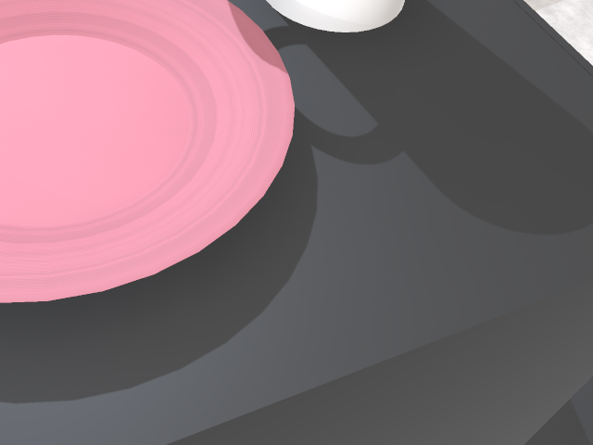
So how far away from us is the plate near column 69, row 140 in this picture? around 28 centimeters
So how far away from us is the spot at column 122, row 188 in this picture? around 27 centimeters
So how far away from us is the spot at column 117, row 102 in this picture? around 29 centimeters
